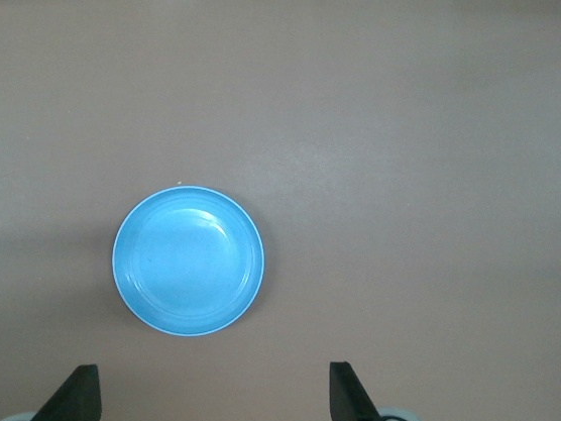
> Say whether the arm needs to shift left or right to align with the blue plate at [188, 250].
left
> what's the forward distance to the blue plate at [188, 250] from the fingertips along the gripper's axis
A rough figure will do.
0.36 m
